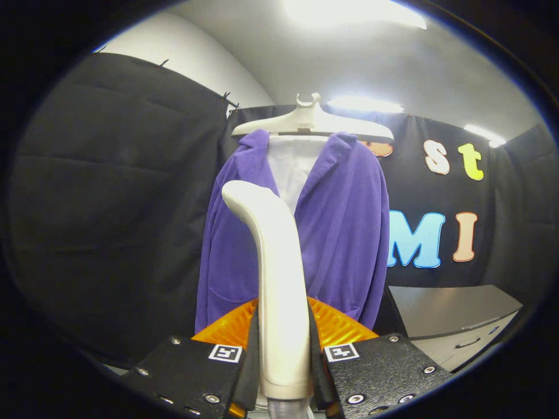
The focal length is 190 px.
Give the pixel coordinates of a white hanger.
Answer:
(312, 123)

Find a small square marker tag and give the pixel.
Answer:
(225, 352)

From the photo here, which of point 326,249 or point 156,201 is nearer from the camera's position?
point 326,249

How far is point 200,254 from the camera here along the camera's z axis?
87.7cm

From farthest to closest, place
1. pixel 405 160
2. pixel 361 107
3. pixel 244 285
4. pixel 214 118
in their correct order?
pixel 214 118
pixel 361 107
pixel 405 160
pixel 244 285

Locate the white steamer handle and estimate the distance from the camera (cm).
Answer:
(280,291), 10.5 cm

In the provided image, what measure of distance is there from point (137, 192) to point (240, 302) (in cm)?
67.4

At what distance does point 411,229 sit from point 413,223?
0.118ft

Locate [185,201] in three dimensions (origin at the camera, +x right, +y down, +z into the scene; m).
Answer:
(-0.468, -0.052, 0.870)

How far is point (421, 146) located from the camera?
786 mm

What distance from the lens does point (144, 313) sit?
1.989 feet

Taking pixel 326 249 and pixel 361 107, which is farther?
pixel 361 107

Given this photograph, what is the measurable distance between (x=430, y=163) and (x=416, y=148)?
119 mm

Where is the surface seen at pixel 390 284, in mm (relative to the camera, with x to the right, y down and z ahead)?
(520, 401, 719)

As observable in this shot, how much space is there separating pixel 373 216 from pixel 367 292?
0.517ft

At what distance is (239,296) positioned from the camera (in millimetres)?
333

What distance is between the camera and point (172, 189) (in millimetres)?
815

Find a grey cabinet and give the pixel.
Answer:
[452,311]

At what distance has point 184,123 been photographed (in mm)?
833

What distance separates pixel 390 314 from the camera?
37.2 cm

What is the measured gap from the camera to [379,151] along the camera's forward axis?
84.5 cm
